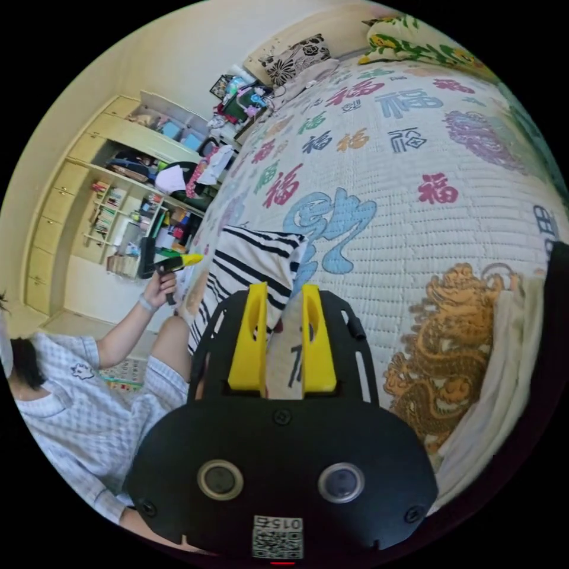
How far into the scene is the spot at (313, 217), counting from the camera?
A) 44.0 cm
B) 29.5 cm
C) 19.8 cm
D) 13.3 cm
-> C
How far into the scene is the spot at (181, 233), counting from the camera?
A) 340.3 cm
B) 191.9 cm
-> B
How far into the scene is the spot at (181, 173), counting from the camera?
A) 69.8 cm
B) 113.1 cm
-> B
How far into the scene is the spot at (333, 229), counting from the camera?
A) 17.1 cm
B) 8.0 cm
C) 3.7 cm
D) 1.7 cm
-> A
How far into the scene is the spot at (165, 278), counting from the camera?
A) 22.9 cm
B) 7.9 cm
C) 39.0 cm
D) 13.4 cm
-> C
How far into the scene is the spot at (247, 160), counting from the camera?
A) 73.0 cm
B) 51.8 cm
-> B
